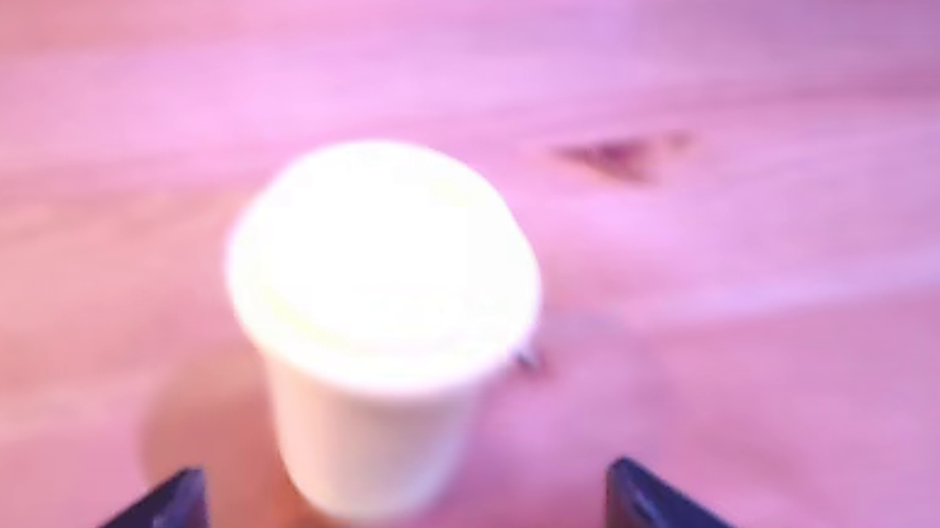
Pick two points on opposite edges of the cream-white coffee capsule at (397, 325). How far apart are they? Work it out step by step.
Actual size ≈ 5.0 cm
Edges: (340, 144), (447, 480)
Size in the image = √((447 - 340)² + (480 - 144)²) = 353 px
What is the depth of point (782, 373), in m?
0.178
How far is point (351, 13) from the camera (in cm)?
25.1
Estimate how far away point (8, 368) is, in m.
0.172
